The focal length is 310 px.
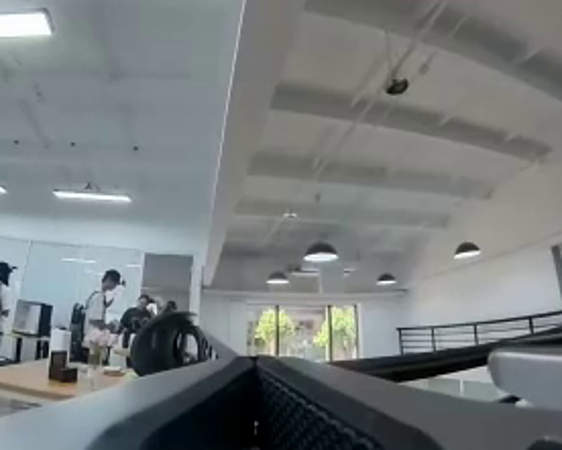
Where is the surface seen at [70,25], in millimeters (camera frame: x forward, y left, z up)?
(2379, 2148, 2069)

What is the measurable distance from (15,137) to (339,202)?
6.544m

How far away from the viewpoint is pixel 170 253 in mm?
5800

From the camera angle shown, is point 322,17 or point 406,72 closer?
point 322,17

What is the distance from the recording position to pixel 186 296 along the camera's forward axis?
18.695 ft

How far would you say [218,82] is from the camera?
3492 millimetres

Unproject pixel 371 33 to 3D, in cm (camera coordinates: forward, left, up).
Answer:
(290.2, -100.0, 202.6)

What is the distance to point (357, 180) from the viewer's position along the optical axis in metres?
5.787

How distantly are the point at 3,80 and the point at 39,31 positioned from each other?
7.920 ft

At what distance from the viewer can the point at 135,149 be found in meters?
4.741

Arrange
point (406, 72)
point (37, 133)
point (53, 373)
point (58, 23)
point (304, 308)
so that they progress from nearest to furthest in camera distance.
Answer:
1. point (53, 373)
2. point (58, 23)
3. point (406, 72)
4. point (37, 133)
5. point (304, 308)

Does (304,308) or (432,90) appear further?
(304,308)

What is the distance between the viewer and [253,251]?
7517 millimetres

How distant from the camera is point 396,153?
5.277m

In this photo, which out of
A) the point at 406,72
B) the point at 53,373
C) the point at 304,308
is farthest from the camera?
the point at 304,308

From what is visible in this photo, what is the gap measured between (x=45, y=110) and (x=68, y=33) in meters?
1.644

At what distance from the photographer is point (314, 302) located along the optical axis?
730.9cm

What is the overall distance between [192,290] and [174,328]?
525.4 centimetres

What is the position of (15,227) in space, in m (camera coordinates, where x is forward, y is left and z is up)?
(4.798, 5.205, -0.095)

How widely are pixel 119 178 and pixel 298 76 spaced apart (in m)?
4.135

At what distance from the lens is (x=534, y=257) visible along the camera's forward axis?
5.693 m

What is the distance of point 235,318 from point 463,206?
6.205m

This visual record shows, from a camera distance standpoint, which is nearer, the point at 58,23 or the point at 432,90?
the point at 58,23
